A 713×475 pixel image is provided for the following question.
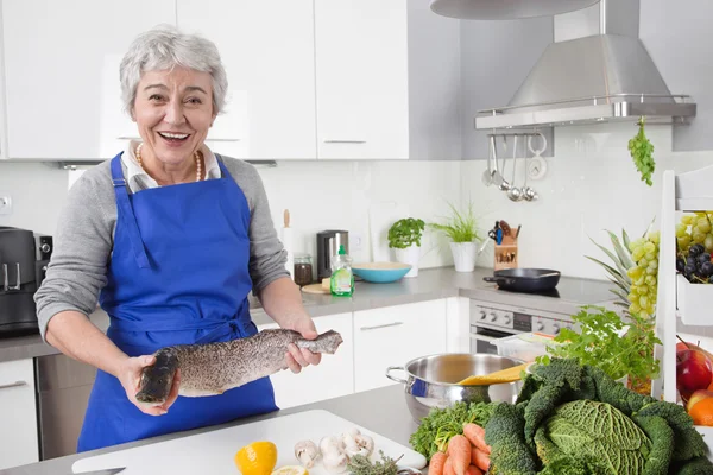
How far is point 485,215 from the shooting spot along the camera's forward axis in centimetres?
430

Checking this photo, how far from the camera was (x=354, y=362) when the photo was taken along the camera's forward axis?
10.7 feet

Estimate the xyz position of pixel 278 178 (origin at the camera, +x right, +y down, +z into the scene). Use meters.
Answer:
(-0.39, -0.30, 3.75)

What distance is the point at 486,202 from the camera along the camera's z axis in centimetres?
429

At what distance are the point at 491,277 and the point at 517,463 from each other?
9.00 ft

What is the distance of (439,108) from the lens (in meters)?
4.33

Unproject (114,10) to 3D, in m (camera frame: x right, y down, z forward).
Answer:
(-0.93, -0.87, 2.84)

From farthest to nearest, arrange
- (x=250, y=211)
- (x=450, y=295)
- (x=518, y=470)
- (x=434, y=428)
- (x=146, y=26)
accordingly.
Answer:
1. (x=450, y=295)
2. (x=146, y=26)
3. (x=250, y=211)
4. (x=434, y=428)
5. (x=518, y=470)

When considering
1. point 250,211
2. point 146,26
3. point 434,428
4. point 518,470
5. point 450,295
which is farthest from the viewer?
point 450,295

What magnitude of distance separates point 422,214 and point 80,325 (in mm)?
2889

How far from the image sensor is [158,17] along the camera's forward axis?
2949 millimetres

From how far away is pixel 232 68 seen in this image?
3.11 m

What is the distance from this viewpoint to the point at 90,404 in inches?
72.7

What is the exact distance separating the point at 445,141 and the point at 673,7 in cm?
145

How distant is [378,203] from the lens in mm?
4102

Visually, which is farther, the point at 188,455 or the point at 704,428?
the point at 188,455

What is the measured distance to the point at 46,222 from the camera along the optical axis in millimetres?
3148

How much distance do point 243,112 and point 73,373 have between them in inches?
49.4

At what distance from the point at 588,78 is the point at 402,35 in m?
0.93

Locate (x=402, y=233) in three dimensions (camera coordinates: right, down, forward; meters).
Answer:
(0.25, -0.02, 3.99)

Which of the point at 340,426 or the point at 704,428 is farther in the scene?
the point at 340,426

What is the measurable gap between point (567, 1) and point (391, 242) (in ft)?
7.54

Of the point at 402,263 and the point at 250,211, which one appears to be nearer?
the point at 250,211
